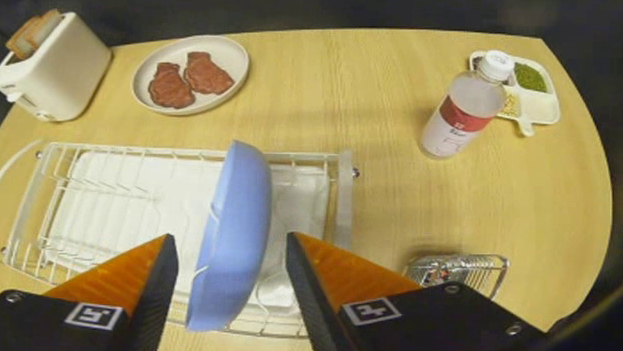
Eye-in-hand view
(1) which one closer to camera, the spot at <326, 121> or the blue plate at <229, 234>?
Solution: The blue plate at <229, 234>, I think.
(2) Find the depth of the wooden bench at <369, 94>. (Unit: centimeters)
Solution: 45.4 cm.
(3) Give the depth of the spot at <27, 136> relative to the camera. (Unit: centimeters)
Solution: I'd estimate 45.0 cm.
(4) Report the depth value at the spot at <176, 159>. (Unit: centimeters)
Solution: 41.3 cm, roughly.
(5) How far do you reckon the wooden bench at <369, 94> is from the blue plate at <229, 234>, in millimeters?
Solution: Just about 356 mm.
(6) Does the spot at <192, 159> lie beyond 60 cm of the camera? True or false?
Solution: false
